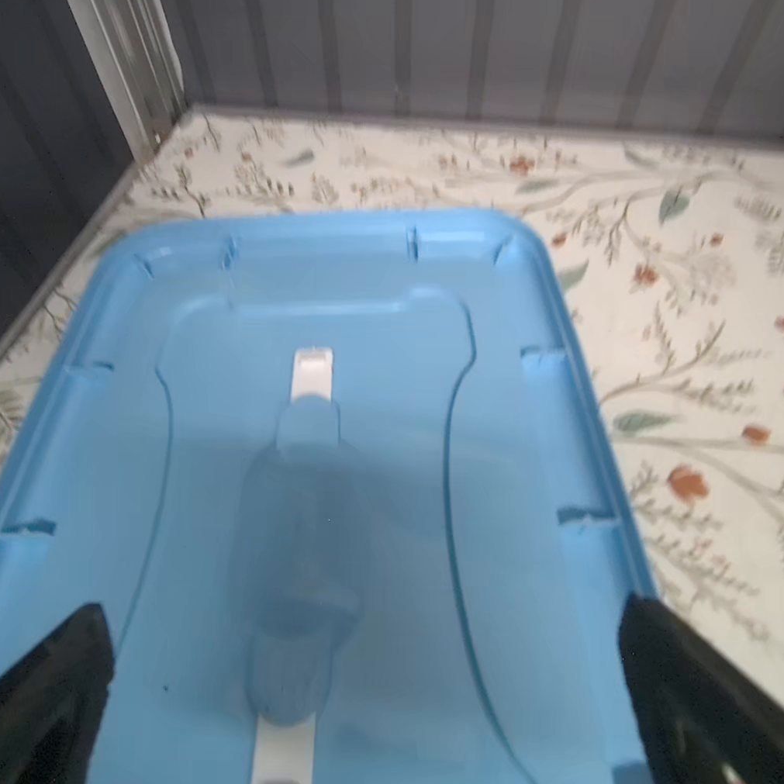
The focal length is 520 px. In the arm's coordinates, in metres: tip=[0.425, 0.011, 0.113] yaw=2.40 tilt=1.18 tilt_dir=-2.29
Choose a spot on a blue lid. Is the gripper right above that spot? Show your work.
Blue lid: pixel (347, 317)
Going straight down, the gripper lands at: (382, 715)
Gap right in the image ≈ -0.013 m
Gap up in the image ≈ 0.159 m
Image right, in the arm's axes = (cos(yaw), sin(yaw)) = (cos(2.40), sin(2.40)) = (-0.737, 0.675)
Image up, in the arm's axes = (-sin(yaw), cos(yaw)) = (-0.675, -0.737)
Move = gap right × image right + gap up × image up = -0.013 × (-0.737, 0.675) + 0.159 × (-0.675, -0.737) = (-0.098, -0.126) m
Goal = tip + move = (0.425, 0.011) + (-0.098, -0.126) = (0.327, -0.115) m
Distance to move = √((-0.098)² + (-0.126)²) = 0.160 m
Lined up (within 0.02 m)? 0.160 ≥ 0.02, so no
